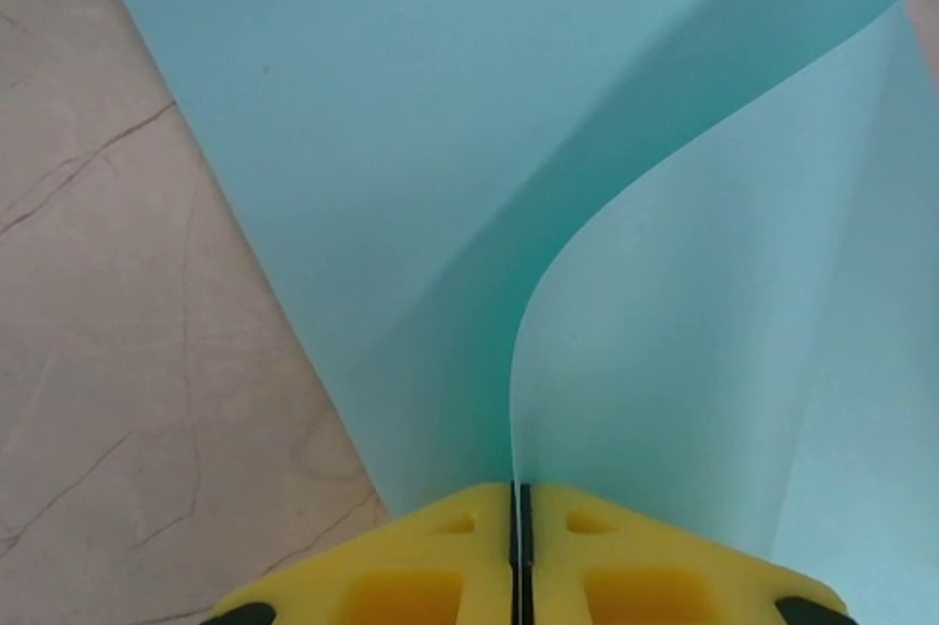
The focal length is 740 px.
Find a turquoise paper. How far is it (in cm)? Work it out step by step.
Location: (549, 81)
Edge pixels: (308, 352), (914, 40)
Size in the image = √((914 - 308)² + (352 - 40)²) = 682 px
Physical size ≈ 9.4 cm
Distance = focal length · physical size / size in the image = 740 · 9.4 / 682 = 10.2 cm
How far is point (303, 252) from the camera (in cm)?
8.9
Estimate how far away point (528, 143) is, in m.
0.094
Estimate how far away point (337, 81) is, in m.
0.089
